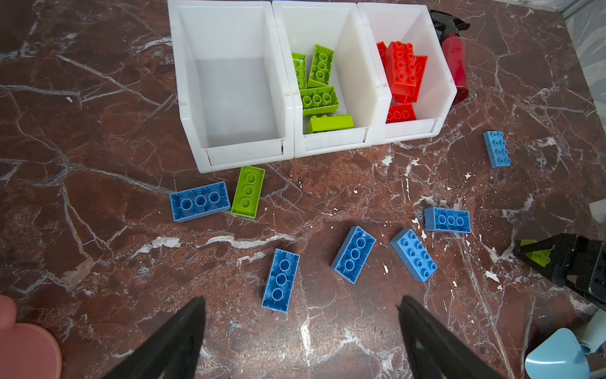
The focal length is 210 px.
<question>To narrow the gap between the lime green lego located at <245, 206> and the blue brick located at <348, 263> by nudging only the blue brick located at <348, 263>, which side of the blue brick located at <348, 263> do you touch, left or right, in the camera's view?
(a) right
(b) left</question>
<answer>a</answer>
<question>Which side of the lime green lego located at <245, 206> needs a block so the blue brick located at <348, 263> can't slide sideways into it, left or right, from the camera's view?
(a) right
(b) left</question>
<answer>a</answer>
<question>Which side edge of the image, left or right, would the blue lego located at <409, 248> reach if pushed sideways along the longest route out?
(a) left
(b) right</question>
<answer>a</answer>
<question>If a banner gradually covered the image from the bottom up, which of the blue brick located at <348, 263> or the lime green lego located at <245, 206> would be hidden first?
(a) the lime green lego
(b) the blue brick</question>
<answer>b</answer>
